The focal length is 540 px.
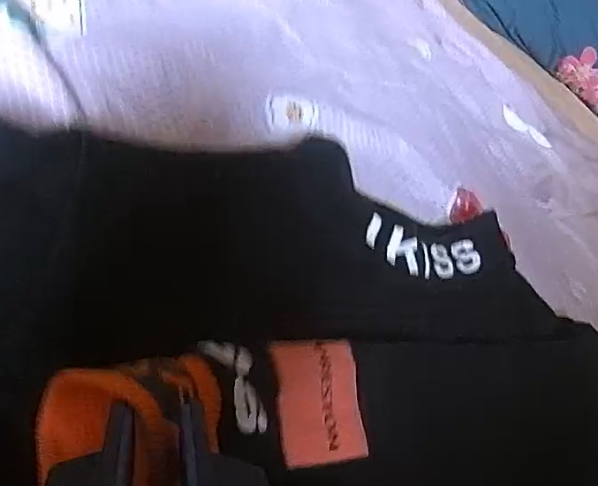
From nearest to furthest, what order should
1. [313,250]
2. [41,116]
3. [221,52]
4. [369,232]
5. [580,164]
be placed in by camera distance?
[41,116] → [313,250] → [369,232] → [221,52] → [580,164]

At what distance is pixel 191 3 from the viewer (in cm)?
32.6

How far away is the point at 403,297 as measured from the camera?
26.1 centimetres

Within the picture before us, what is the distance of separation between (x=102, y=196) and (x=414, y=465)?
0.16m

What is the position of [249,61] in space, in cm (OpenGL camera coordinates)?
(-2.6, 11.1, -32.0)

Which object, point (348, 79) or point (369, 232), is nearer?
point (369, 232)

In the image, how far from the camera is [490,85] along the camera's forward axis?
560 millimetres

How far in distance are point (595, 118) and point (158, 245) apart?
1133 mm

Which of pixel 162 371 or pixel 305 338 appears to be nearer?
pixel 162 371

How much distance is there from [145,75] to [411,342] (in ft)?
0.59

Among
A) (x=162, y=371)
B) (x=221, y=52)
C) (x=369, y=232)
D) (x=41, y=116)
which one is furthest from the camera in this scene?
(x=221, y=52)

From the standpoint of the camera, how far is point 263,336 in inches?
7.78

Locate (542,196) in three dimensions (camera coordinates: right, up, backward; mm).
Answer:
(237, 47, -485)

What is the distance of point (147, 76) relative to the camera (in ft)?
0.84

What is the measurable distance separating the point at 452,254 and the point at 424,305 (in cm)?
6.0

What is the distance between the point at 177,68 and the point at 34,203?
13.9cm

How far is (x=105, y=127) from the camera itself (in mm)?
223

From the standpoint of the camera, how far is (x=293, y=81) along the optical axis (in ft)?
1.09

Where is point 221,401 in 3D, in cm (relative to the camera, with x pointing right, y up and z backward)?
(-2.4, -5.0, -16.7)

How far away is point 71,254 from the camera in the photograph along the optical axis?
0.17m

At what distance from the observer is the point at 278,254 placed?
0.23 meters

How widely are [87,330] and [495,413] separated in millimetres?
198

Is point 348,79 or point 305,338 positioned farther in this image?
point 348,79
